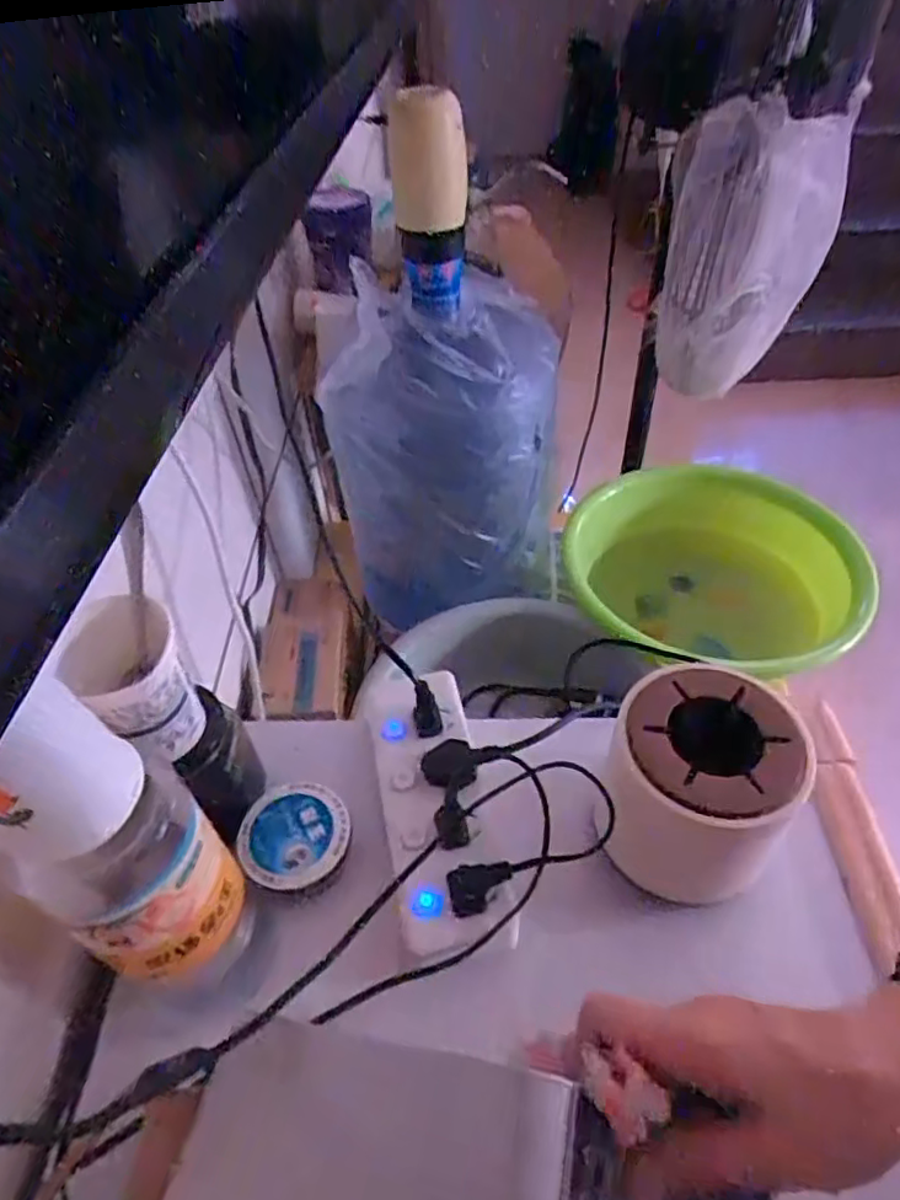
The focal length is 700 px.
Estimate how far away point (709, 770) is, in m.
0.376
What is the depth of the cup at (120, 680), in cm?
40.4
